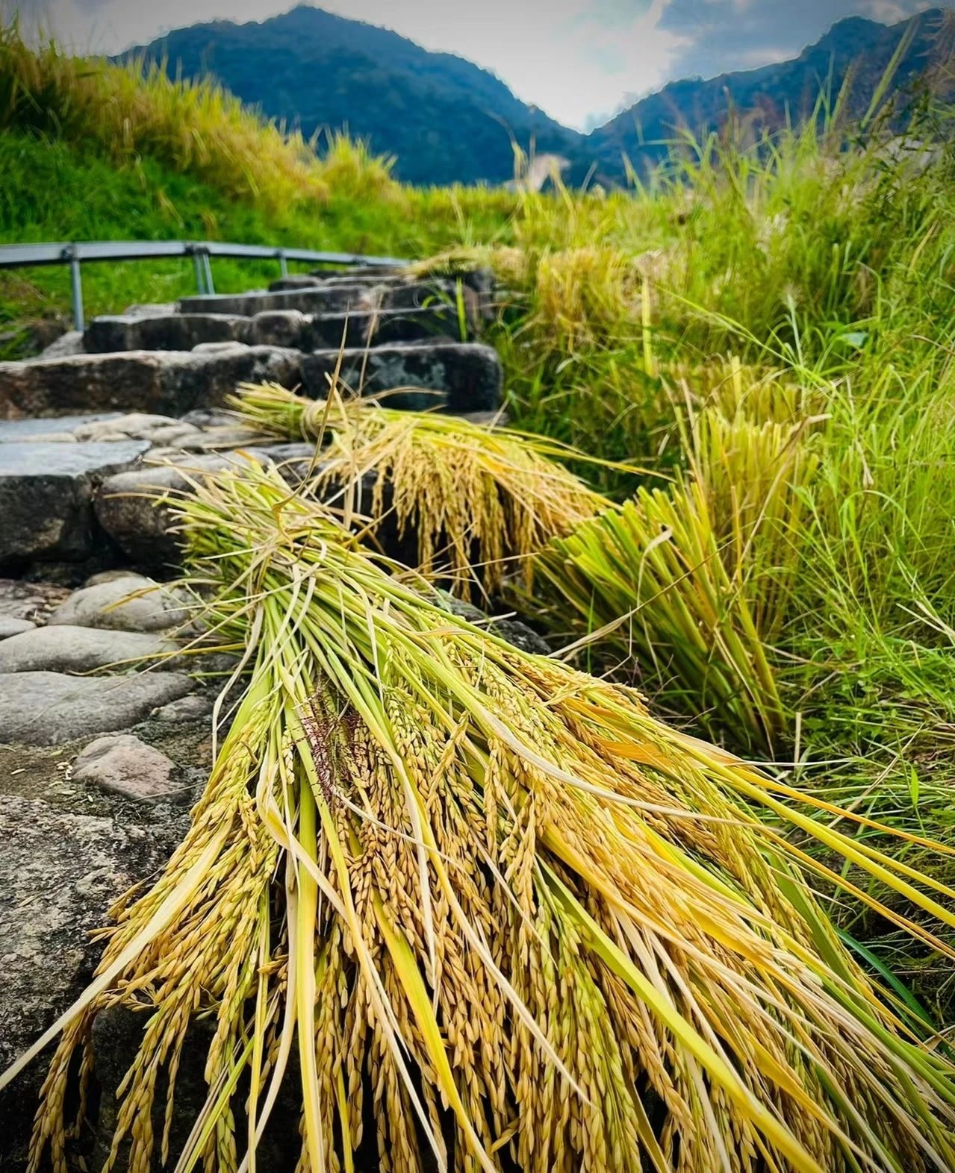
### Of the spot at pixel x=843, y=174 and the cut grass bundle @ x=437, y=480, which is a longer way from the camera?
spot at pixel x=843, y=174

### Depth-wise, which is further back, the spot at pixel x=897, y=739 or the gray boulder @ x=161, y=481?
gray boulder @ x=161, y=481

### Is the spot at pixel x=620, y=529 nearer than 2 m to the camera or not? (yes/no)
yes

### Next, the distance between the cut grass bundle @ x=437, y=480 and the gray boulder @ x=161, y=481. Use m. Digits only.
0.54

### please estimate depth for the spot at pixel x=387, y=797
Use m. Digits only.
1.09

